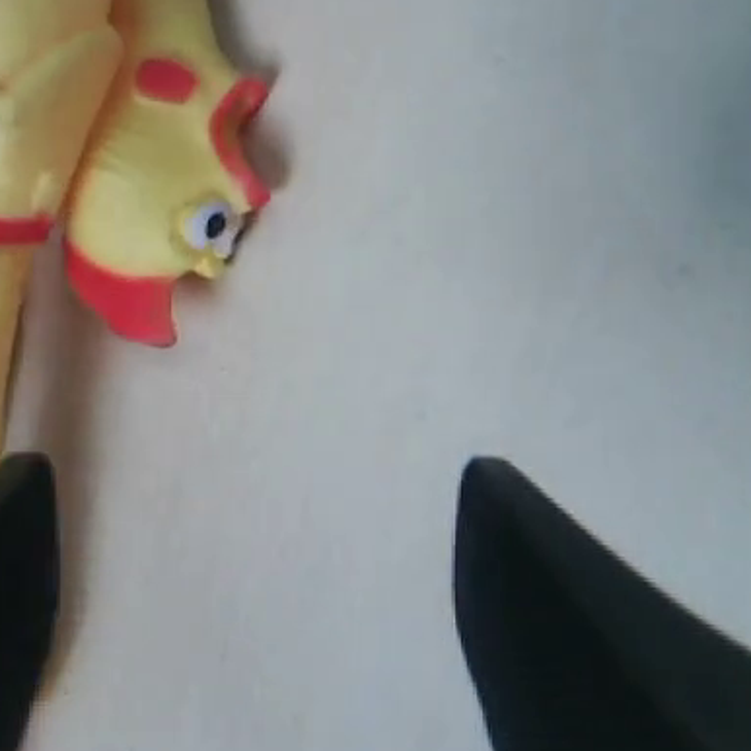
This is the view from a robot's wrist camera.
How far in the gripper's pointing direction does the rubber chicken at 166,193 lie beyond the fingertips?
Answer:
0.123 m
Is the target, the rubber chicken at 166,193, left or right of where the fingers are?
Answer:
left
